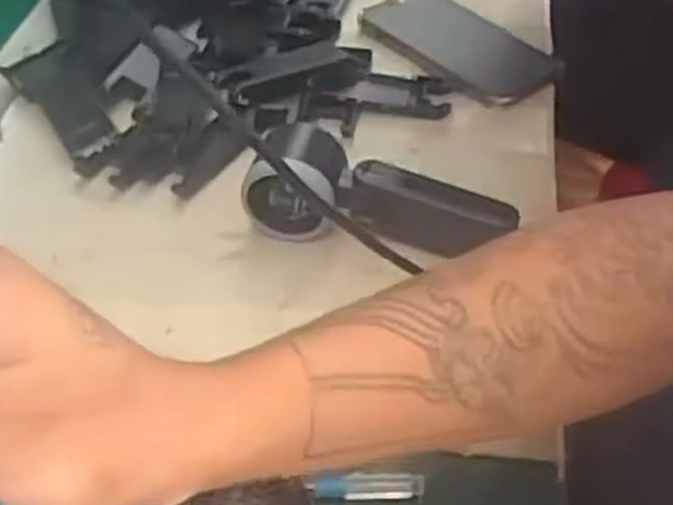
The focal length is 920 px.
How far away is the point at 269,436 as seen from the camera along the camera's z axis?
1.047 feet

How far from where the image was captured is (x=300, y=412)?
324 mm

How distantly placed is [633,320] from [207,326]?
0.274 meters

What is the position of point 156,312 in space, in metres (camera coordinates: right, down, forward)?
(-0.111, 0.036, 0.576)

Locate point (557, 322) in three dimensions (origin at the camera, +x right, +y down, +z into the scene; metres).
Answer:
(0.088, 0.028, 0.366)

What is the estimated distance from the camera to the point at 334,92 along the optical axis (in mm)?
685

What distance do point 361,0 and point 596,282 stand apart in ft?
1.528

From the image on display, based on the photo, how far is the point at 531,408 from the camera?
14.87 inches

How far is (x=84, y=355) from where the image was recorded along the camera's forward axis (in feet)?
0.904

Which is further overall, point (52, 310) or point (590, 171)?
point (590, 171)

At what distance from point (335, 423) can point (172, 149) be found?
1.158ft

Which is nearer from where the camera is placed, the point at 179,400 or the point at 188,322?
the point at 179,400

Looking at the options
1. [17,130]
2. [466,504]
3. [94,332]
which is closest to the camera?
[94,332]

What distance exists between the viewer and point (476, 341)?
14.02 inches

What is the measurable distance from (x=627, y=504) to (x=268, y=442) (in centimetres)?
35.3

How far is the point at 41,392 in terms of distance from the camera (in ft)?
0.864

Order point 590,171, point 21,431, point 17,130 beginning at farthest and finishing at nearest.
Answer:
point 590,171 > point 17,130 > point 21,431

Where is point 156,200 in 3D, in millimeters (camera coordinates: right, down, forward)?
(-120, -35, 615)

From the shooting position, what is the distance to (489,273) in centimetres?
37.3

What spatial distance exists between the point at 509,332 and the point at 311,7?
479 mm

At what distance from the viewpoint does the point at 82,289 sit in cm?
57.7

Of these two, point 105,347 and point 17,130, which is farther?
point 17,130
